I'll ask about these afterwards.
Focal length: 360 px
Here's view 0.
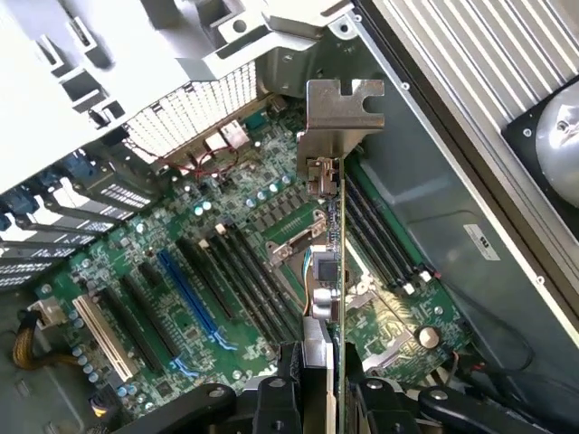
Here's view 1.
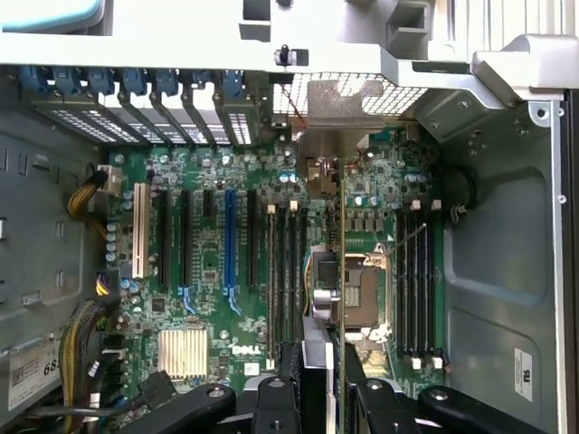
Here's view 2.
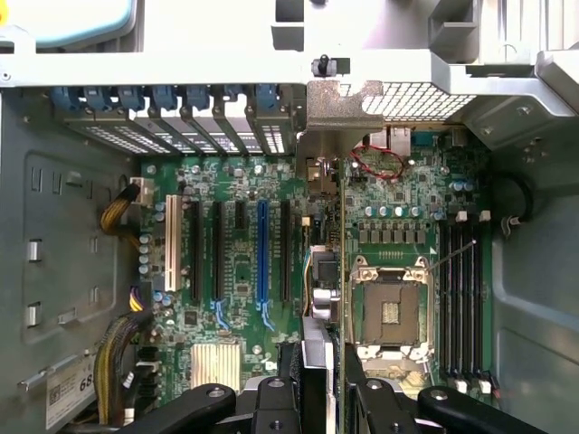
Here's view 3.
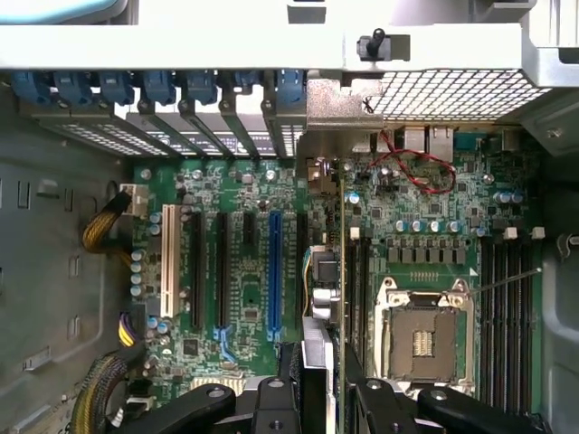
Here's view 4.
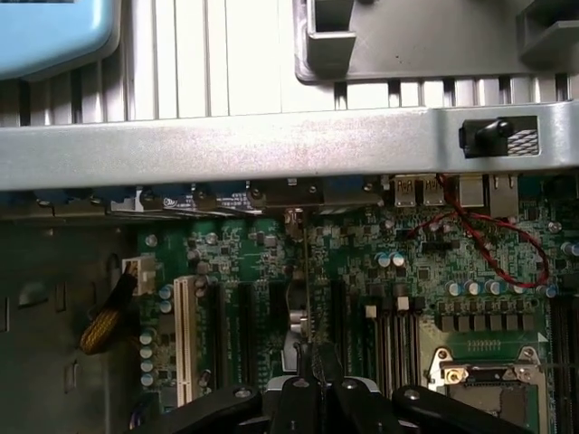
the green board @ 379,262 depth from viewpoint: 0.231m
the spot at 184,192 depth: 0.125m
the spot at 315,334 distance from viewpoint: 0.238m
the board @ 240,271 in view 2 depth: 0.329m
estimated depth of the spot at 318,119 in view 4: 0.090m
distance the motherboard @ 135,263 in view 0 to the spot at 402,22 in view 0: 0.387m
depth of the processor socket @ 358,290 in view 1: 0.342m
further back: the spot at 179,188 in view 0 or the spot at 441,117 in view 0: The spot at 179,188 in view 0
